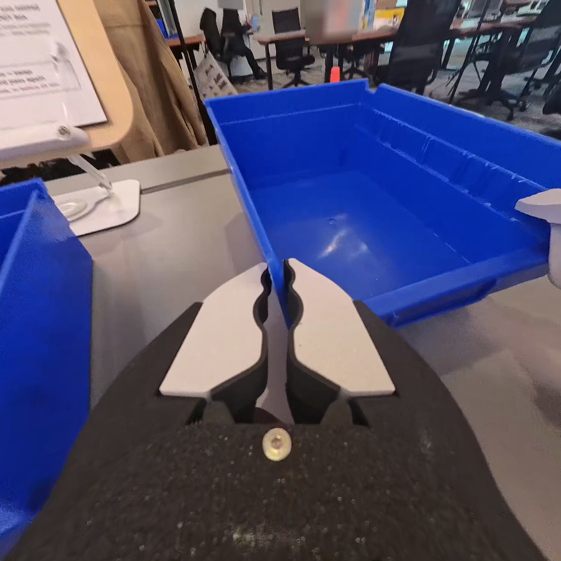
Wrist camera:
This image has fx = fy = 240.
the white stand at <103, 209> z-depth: 40 centimeters
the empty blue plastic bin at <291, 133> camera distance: 31 centimeters
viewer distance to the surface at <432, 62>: 212 centimeters
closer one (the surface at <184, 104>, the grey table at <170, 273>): the grey table at <170, 273>
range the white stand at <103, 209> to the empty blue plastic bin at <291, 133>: 33 centimeters
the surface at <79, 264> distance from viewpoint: 26 centimeters
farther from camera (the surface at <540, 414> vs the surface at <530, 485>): the surface at <540, 414>
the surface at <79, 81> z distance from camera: 26 centimeters
